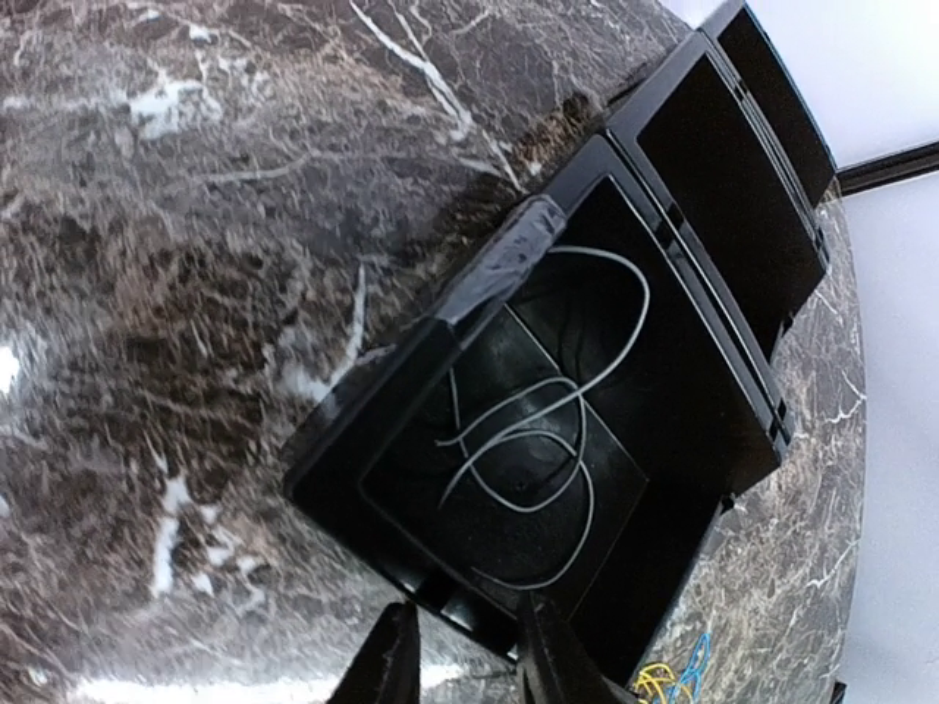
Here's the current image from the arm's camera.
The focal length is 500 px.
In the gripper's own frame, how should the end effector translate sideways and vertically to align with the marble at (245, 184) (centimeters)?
The gripper should go 7.4 centimeters left and 7.7 centimeters up.
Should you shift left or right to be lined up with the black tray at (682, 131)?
Looks like right.
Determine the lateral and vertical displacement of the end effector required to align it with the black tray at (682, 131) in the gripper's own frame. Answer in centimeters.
It's 10.4 centimeters right and 10.0 centimeters up.
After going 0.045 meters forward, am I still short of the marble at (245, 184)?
yes
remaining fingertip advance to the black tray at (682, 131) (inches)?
Roughly 6.8 inches.
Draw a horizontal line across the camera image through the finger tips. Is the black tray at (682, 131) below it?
No.
